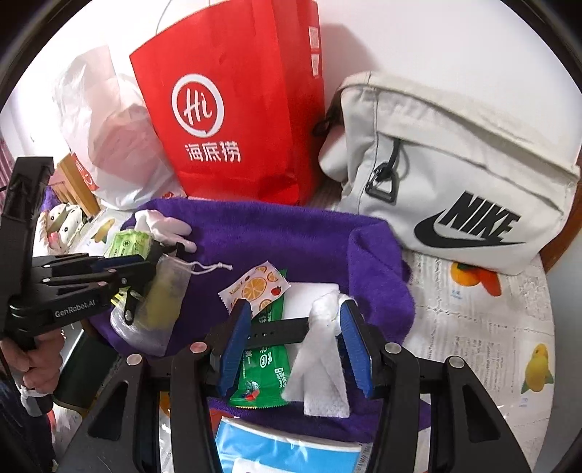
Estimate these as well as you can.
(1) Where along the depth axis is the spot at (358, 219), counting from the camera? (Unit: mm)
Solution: 225 mm
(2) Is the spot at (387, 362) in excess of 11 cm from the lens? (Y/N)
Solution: N
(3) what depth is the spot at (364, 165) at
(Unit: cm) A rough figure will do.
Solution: 21 cm
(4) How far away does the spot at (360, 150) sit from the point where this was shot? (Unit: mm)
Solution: 211 mm
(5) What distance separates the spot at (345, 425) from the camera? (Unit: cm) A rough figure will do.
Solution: 11 cm
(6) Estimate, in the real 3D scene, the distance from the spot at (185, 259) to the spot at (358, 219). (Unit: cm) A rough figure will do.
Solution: 21 cm
